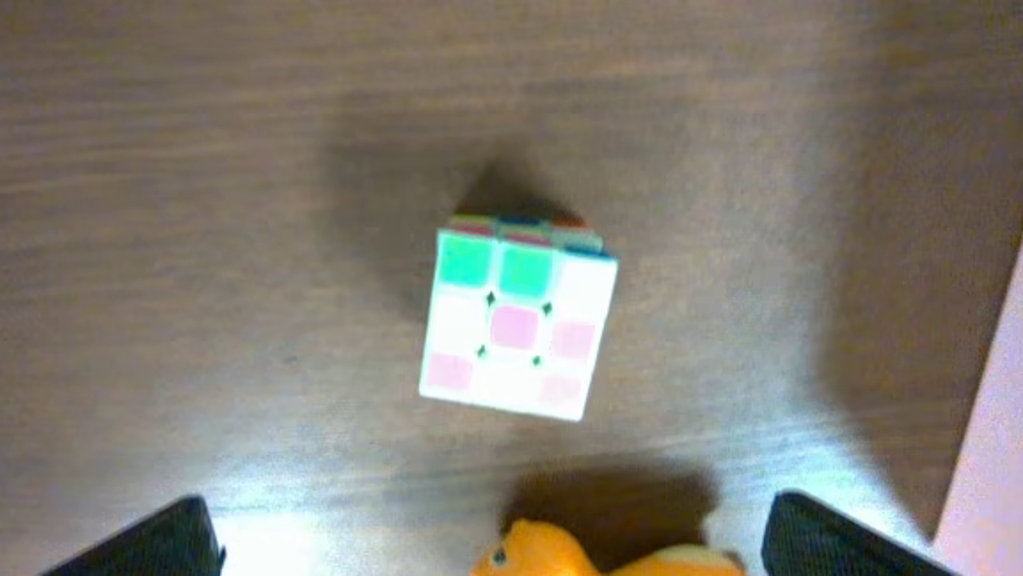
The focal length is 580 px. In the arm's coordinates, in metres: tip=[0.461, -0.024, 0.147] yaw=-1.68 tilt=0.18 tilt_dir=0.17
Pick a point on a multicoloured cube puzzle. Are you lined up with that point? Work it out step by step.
Multicoloured cube puzzle: pixel (524, 267)
Where the gripper would land: (512, 341)
Error right in the image ≈ 0.003 m
Error up in the image ≈ 0.025 m
Image right, in the arm's axes = (cos(yaw), sin(yaw)) = (cos(-1.68), sin(-1.68)) = (-0.109, -0.994)
Image up, in the arm's axes = (-sin(yaw), cos(yaw)) = (0.994, -0.109)
Move = error right × image right + error up × image up = 0.003 × (-0.109, -0.994) + 0.025 × (0.994, -0.109) = (0.025, -0.006) m
Goal = tip + move = (0.461, -0.024) + (0.025, -0.006) = (0.486, -0.030) m
Distance to move = √(0.025² + (-0.006)²) = 0.026 m
Lined up (within 0.02 m)? 0.026 ≥ 0.02, so no
